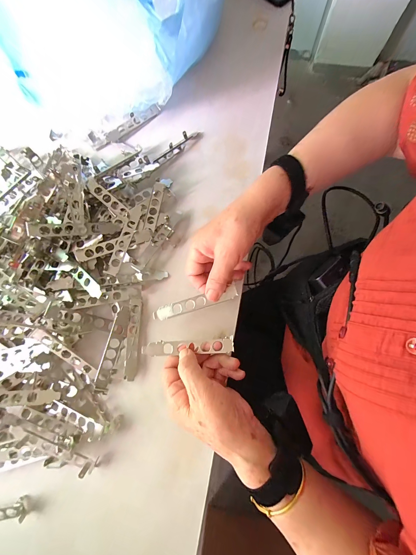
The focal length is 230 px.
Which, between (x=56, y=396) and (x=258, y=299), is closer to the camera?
(x=56, y=396)

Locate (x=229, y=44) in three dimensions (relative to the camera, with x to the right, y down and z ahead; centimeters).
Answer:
(5.5, -59.0, 58.0)

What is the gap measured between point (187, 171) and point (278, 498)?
1.497 feet

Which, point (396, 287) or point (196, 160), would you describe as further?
point (196, 160)

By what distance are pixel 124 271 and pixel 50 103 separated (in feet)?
1.140

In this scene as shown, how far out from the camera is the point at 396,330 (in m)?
0.184

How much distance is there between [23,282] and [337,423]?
0.442 metres

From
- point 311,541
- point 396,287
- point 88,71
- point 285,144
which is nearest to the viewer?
point 396,287

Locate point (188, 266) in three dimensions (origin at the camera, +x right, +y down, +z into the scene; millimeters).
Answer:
(-26, -14, 306)

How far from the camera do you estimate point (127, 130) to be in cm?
42.5

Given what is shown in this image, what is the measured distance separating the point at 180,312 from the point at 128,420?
0.563 feet

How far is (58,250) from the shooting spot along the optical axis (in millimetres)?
331

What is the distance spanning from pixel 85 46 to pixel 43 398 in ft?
1.816

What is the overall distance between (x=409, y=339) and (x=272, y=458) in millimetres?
176

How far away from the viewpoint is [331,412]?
0.250 m

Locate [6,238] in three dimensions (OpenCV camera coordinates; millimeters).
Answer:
(-278, -54, 315)

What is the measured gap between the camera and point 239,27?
1.740 ft

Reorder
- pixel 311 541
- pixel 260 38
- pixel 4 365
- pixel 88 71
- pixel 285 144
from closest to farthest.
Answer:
pixel 311 541
pixel 4 365
pixel 88 71
pixel 260 38
pixel 285 144

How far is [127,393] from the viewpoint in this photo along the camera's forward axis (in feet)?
1.076

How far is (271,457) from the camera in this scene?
0.237m

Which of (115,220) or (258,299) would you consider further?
(258,299)

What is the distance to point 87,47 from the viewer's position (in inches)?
14.97

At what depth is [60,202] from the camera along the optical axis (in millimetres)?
355
